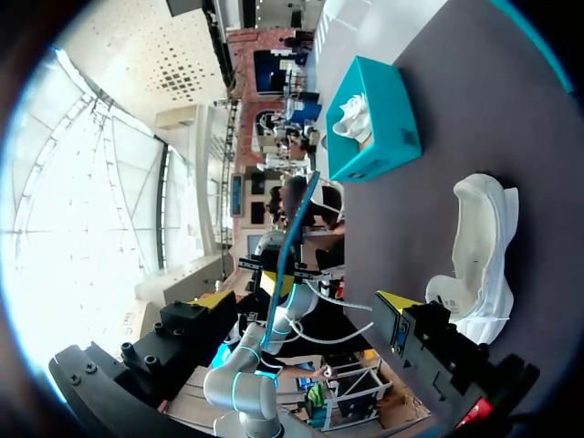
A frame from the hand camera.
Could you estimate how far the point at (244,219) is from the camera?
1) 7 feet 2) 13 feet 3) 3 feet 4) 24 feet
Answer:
4
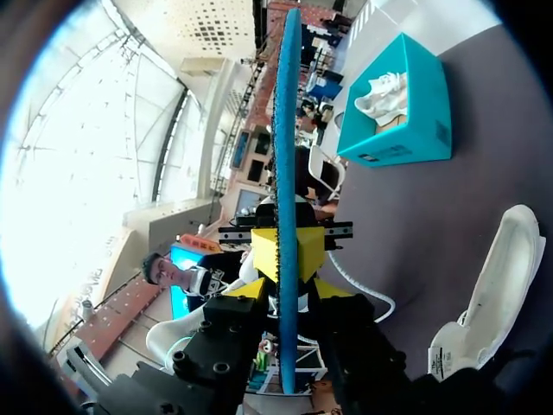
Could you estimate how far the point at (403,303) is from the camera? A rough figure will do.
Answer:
1 foot
